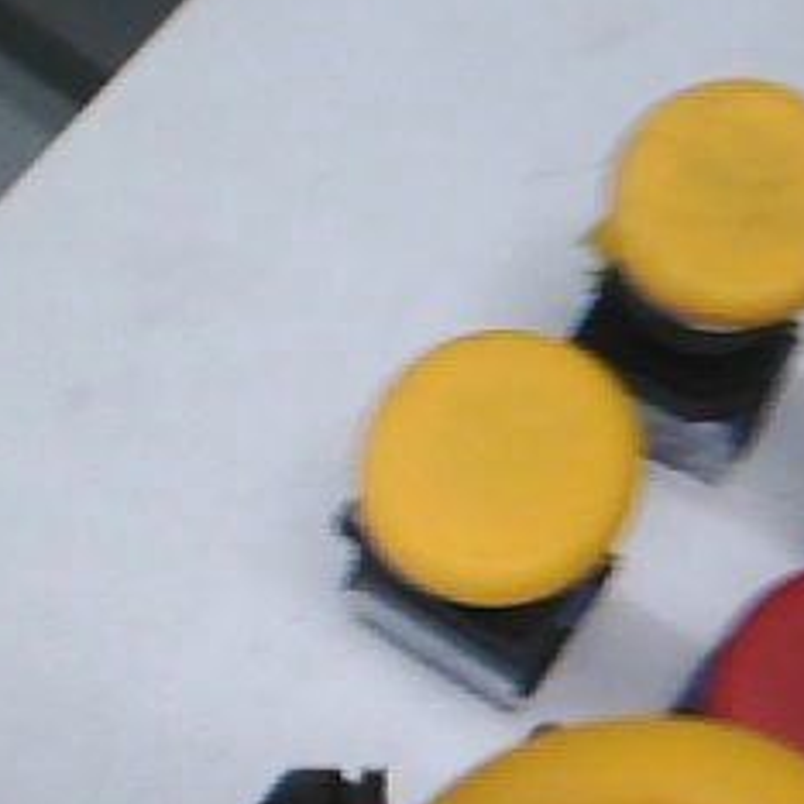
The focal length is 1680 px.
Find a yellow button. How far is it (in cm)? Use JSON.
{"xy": [503, 448], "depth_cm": 22.2}
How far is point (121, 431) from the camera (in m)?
0.296
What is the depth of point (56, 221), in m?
0.305
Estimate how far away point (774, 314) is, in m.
0.236
